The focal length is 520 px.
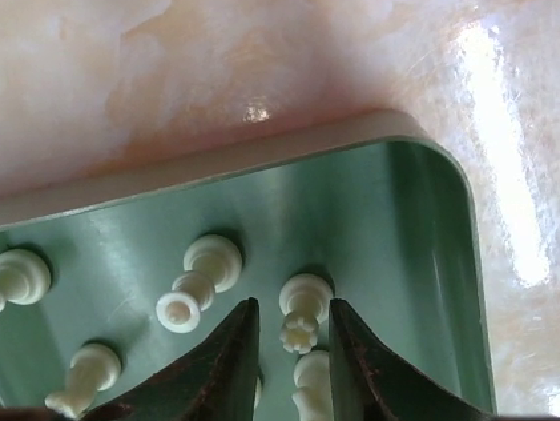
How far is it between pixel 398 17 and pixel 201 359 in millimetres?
106

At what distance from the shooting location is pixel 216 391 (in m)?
0.082

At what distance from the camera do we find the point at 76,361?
186 millimetres

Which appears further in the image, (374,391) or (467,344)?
(467,344)

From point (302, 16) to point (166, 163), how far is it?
2.38 inches

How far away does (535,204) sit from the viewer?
6.05 inches

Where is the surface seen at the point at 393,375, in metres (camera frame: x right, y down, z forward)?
(0.020, 0.029, 0.089)

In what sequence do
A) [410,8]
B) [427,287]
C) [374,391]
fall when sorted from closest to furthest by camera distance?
[374,391]
[410,8]
[427,287]

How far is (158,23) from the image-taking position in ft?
0.513

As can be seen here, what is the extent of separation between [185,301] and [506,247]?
0.099 m

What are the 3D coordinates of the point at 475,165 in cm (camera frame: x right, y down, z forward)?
(5.8, -1.3, 15.3)

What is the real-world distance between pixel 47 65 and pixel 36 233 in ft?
0.183

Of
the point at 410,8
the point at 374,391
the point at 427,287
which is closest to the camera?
the point at 374,391

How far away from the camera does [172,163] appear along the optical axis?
0.540 feet

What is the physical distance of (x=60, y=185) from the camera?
17.5 centimetres

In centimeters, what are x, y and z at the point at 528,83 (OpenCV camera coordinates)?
(7.0, -3.6, 14.5)

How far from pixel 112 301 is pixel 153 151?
2.24 inches

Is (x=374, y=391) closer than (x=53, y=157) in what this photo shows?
Yes

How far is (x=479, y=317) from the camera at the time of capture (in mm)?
104

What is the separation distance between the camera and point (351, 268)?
0.167 meters

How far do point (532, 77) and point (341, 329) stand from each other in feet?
0.297

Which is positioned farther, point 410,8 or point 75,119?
point 75,119

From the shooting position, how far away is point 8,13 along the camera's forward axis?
0.163m
